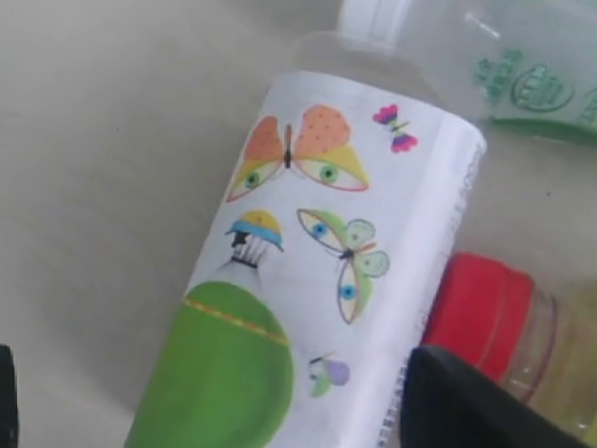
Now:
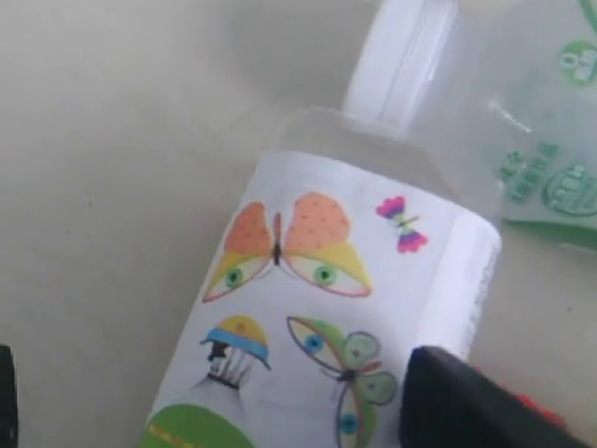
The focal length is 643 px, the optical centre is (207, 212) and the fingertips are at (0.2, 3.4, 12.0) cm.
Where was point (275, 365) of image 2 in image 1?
[287, 248]
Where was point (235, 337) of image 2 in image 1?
[254, 227]
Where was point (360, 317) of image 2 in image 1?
[359, 207]
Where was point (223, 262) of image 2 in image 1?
[243, 168]
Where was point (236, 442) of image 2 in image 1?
[255, 308]
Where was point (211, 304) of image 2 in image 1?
[234, 203]
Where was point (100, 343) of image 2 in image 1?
[139, 249]
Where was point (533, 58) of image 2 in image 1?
out of view
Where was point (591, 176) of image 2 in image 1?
[551, 75]
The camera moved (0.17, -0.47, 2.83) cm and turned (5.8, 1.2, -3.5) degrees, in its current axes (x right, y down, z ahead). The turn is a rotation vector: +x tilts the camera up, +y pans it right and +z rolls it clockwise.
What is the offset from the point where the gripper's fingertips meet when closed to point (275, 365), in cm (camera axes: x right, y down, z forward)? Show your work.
Match in image 1: (287, 248)
Lens distortion: small
With the camera's turn undone = (287, 248) rotated by (-5.8, -1.2, 3.5) degrees = (270, 318)
Disparity in y = 318 - 365 = -47 px
Pixels from centre = 318 - 212 = 106 px
Depth = (focal length * move down - pixels from centre * move ahead) / disparity = (643 * (-0.47) - 106 * 2.83) / (-47) = (-302.21 - 299.98) / (-47) = -602.19 / (-47) = 12.8 cm
Right of the camera = (x - centre x) * depth / focal length = (275 - 207) * 12.8 / 643 = 1.4 cm
Down from the camera = (y - centre y) * depth / focal length = (365 - 212) * 12.8 / 643 = 3.0 cm
Offset = (right, down, depth) - fingertips = (1.4, 3.0, 12.8) - (0.2, 3.4, 12.0) = (1.2, -0.4, 0.8) cm
Would the fingertips close on that exact spot? maybe
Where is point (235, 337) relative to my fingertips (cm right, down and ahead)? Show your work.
Match in image 1: (254, 227)
Lens distortion: small
With the camera's turn undone = (254, 227) rotated by (-5.8, -1.2, 3.5) degrees = (238, 295)
Disparity in y = 295 - 337 = -42 px
Pixels from centre = 295 - 212 = 83 px
Depth = (focal length * move down - pixels from centre * move ahead) / disparity = (643 * (-0.47) - 83 * 2.83) / (-42) = (-302.21 - 234.89) / (-42) = -537.1 / (-42) = 12.8 cm
Right of the camera = (x - centre x) * depth / focal length = (235 - 207) * 12.8 / 643 = 0.6 cm
Down from the camera = (y - centre y) * depth / focal length = (337 - 212) * 12.8 / 643 = 2.5 cm
Offset = (right, down, depth) - fingertips = (0.6, 2.5, 12.8) - (0.2, 3.4, 12.0) = (0.4, -0.9, 0.8) cm
Would the fingertips close on that exact spot? maybe
